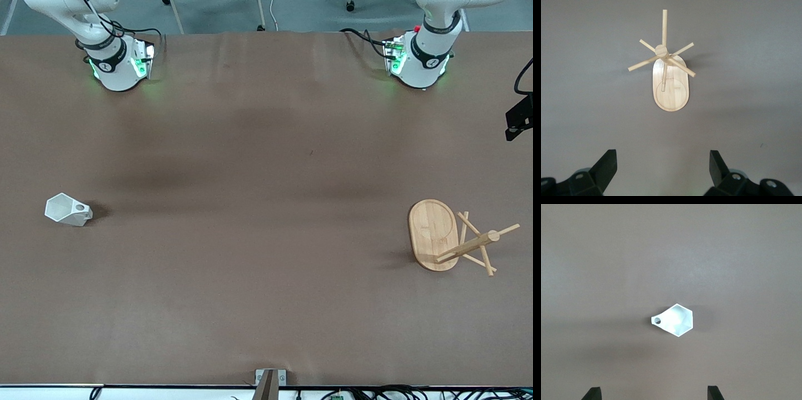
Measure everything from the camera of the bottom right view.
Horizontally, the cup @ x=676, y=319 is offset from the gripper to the right.
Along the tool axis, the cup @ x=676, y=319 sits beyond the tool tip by 16 inches.
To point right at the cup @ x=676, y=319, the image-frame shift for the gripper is up.
